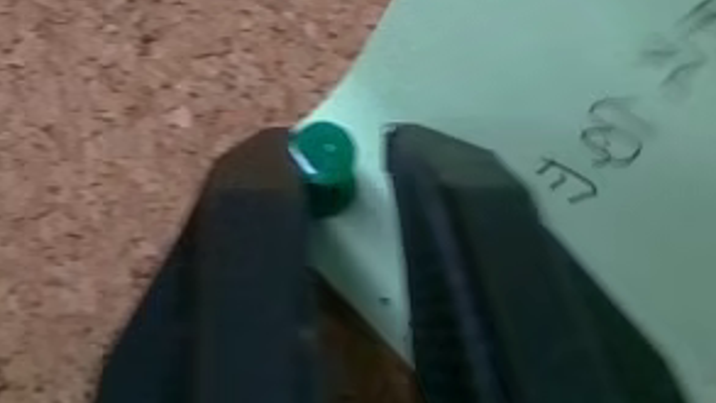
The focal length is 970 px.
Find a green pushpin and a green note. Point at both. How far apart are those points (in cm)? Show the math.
Green pushpin: at (326, 152), depth ≈ 10.1 cm
Green note: at (687, 130), depth ≈ 8.2 cm
Offset in the image plane ≈ 3.0 cm
Depth offset = 10.1 − 8.2 = 1.9 cm
Distance = √(offset in the image plane² + depth offset²) = √(3.0² + 1.9²) = 3.6 cm
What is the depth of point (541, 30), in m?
0.094
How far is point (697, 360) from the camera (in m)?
0.091
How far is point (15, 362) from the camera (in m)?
0.099
